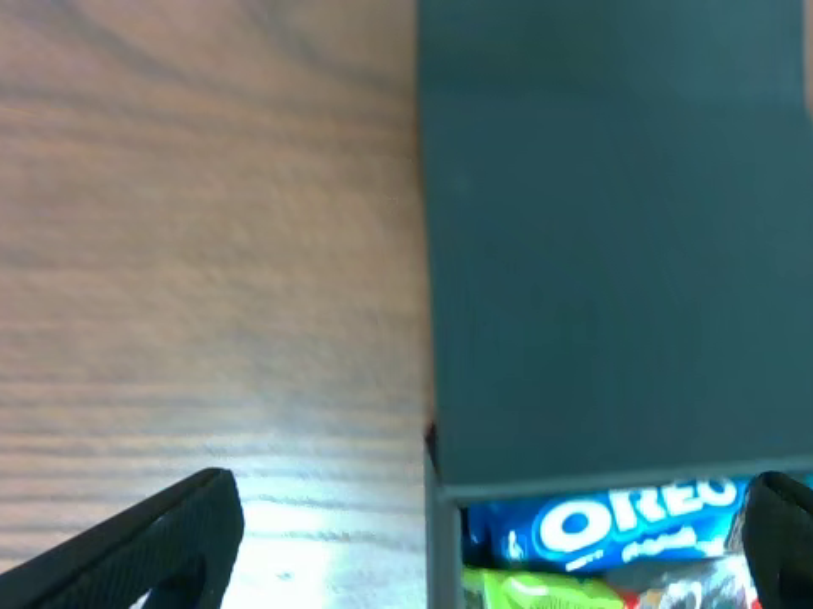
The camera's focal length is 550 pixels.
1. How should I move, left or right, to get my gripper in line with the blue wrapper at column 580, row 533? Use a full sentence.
Relative to the gripper, the blue wrapper at column 580, row 533 is on the right.
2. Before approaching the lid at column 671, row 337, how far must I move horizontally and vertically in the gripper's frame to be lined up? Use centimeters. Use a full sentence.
It's 7.0 cm to the right and 3.1 cm down in the gripper's frame.
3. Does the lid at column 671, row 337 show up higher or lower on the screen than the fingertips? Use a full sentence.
In the shot, the lid at column 671, row 337 appears higher than the fingertips.
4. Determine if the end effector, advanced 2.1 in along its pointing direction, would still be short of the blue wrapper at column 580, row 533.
yes
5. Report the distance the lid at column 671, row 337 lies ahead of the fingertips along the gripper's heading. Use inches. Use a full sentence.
Only counting the approach direction, the lid at column 671, row 337 is forward of the fingertip plane by 4.4 in.
